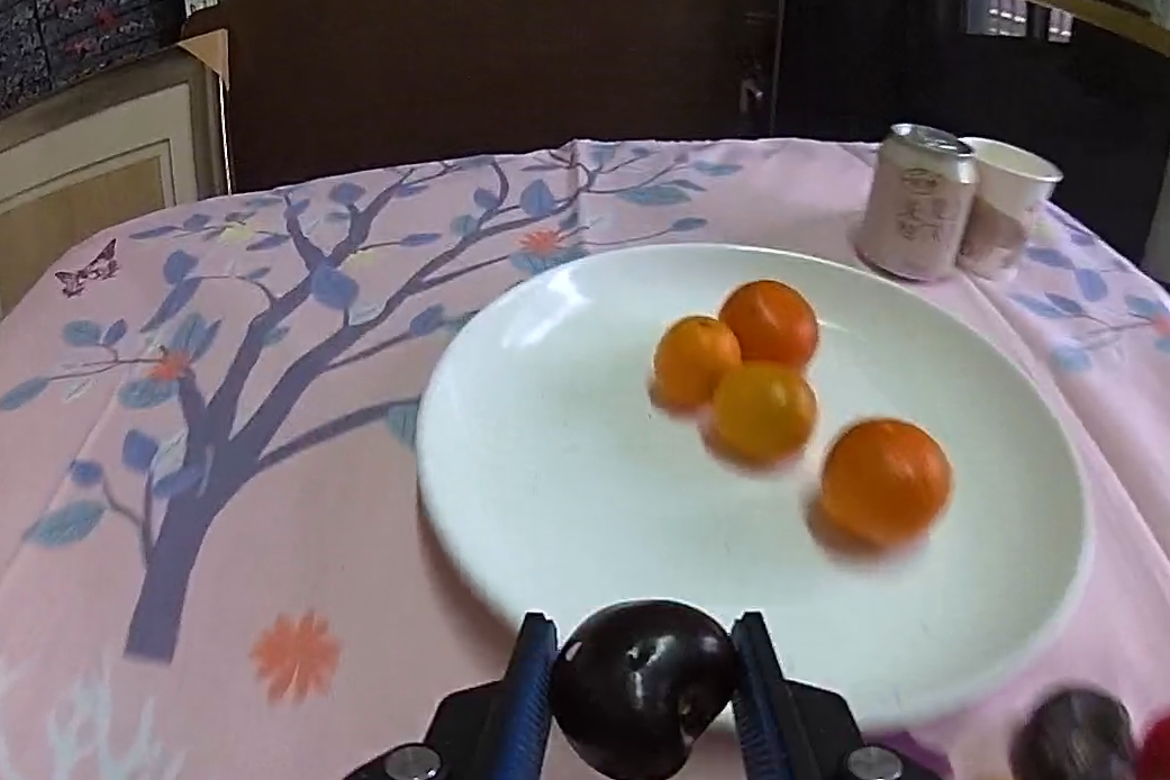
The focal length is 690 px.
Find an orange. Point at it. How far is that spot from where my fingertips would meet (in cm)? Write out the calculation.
Where the fingertips would meet: at (639, 646), depth ≈ 13.1 cm
Orange: at (885, 482), depth ≈ 21.6 cm
Forward = object depth − fingertip depth = 21.6 − 13.1 = 8.5 cm
Right of the fingertips ≈ 8.0 cm
Down from the fingertips ≈ -2.9 cm
Straight-line distance = √(forward² + right² + down²) = √(8.5² + 8.0² + (-2.9)²) = 12.0 cm
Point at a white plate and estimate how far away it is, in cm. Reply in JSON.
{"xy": [572, 498], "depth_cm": 24.9}
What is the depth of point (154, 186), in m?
0.808
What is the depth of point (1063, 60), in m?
0.938
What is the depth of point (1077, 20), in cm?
88.5
